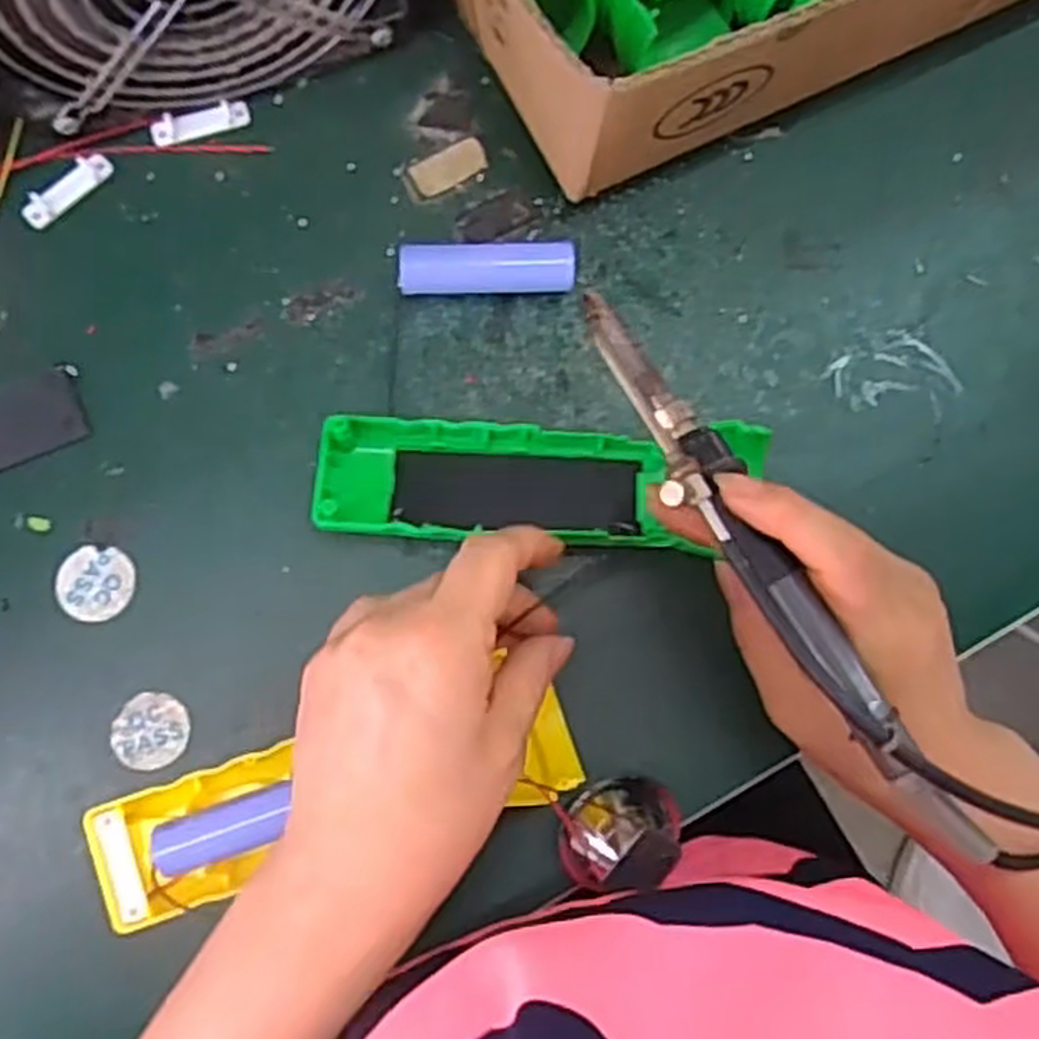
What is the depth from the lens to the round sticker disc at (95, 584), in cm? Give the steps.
Opposite edges: (53, 584), (136, 584)
Actual size across the view ≈ 3.0 cm
Size in pixels = 136 − 53 = 83 px
Focal length ≈ 990 px
Distance = focal length × actual size / size in pixels = 990 × 3.0 / 83 = 35.8 cm
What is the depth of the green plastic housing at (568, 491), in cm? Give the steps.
Opposite edges: (316, 459), (764, 468)
Actual size across the view ≈ 16.5 cm
Size in pixels = √((764 − 316)² + (468 − 459)²) = 448 px
Distance = focal length × actual size / size in pixels = 990 × 16.5 / 448 = 36.5 cm
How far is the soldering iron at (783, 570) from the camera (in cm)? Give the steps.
Opposite edges: (584, 312), (996, 858)
Actual size across the view ≈ 20.3 cm
Size in pixels = √((996 − 584)² + (858 − 312)²) = 684 px
Distance = focal length × actual size / size in pixels = 990 × 20.3 / 684 = 29.4 cm
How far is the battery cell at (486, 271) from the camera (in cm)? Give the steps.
Opposite edges: (398, 270), (576, 267)
Actual size across the view ≈ 6.8 cm
Size in pixels = √((576 − 398)² + (270 − 267)²) = 178 px
Distance = focal length × actual size / size in pixels = 990 × 6.8 / 178 = 37.8 cm
